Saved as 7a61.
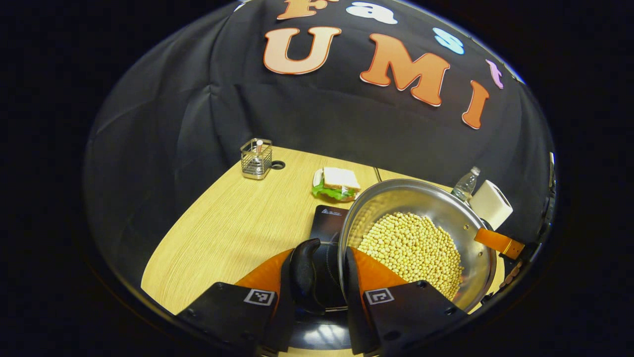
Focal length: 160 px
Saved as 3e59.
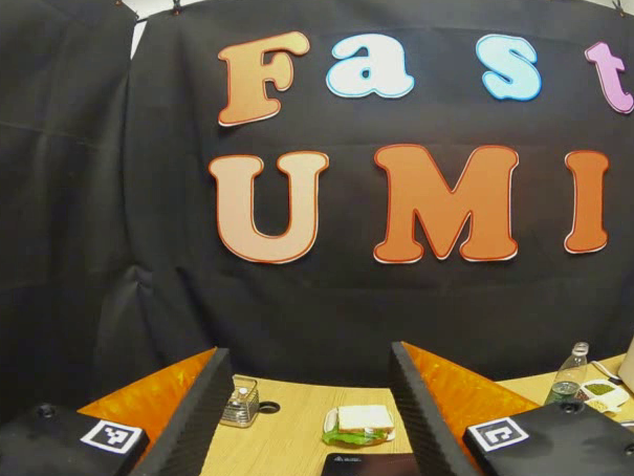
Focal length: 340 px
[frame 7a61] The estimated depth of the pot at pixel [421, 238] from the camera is seventeen centimetres.
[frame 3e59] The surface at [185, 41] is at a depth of ninety-two centimetres.
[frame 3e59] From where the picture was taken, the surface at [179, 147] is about ninety centimetres away.
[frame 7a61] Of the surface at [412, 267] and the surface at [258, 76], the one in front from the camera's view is the surface at [412, 267].
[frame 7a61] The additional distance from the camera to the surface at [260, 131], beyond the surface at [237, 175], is twenty-five centimetres.
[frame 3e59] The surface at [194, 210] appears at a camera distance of ninety centimetres.
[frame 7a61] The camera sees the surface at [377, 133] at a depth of fifty-eight centimetres.
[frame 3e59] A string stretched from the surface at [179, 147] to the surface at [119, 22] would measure sixty-one centimetres.
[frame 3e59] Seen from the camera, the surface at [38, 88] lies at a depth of fifty centimetres.
